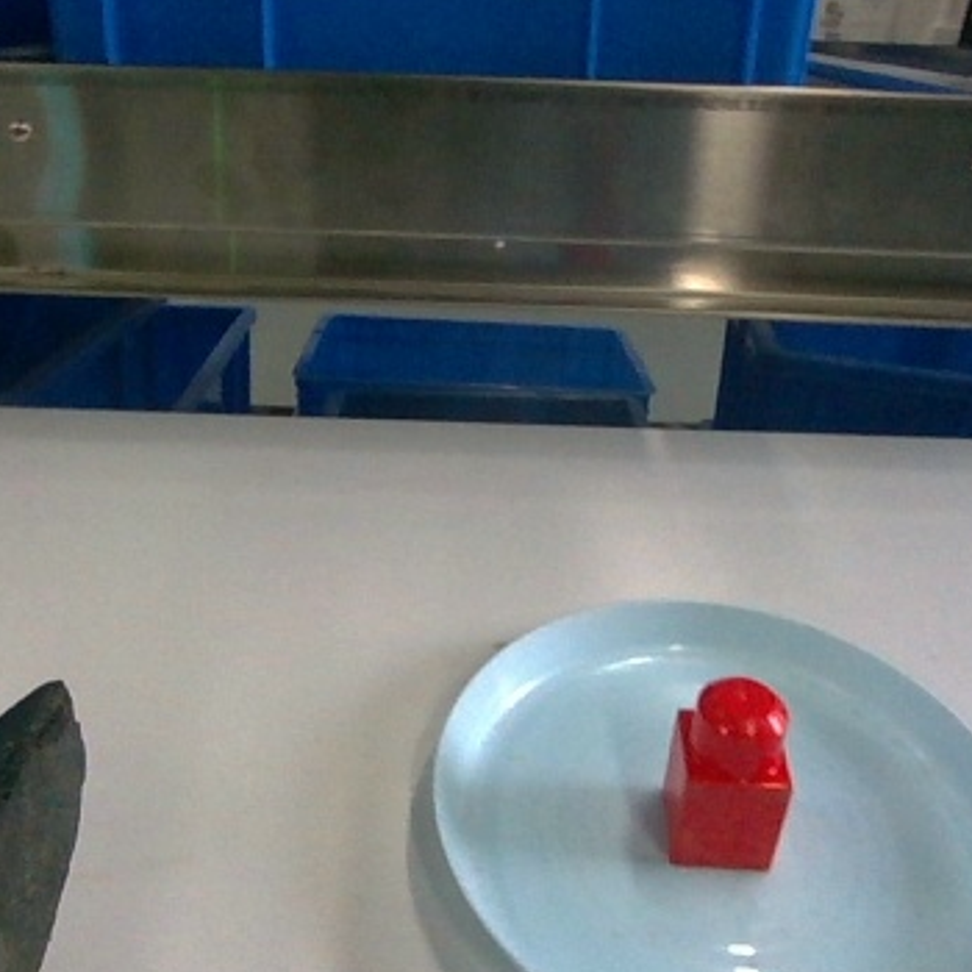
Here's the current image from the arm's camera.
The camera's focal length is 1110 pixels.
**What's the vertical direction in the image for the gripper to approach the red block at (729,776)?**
down

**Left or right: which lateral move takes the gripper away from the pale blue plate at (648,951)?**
left

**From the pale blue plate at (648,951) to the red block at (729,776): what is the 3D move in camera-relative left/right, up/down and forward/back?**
right 2.5 cm, up 4.7 cm and forward 1.0 cm

